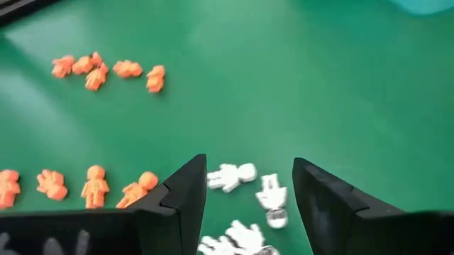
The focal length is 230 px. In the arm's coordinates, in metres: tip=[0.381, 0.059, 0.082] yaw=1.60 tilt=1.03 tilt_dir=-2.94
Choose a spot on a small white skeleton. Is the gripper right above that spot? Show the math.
Small white skeleton: at (272, 197)
Where the gripper would land: (266, 203)
Error right in the picture ~ 0.005 m
Error up in the picture ~ 0.004 m
Picture right, in the arm's axes = (cos(yaw), sin(yaw)) = (cos(1.60), sin(1.60)) = (-0.029, 1.000)
Picture up, in the arm's axes = (-sin(yaw), cos(yaw)) = (-1.000, -0.029)
Move = error right * picture right + error up * picture up = 0.005 * (-0.029, 1.000) + 0.004 * (-1.000, -0.029) = (-0.004, 0.005) m
Goal = tip + move = (0.381, 0.059) + (-0.004, 0.005) = (0.377, 0.064) m
Distance to move = sqrt((-0.004)**2 + 0.005**2) = 0.006 m
Lined up (within 0.02 m)? 0.006 < 0.02, so yes
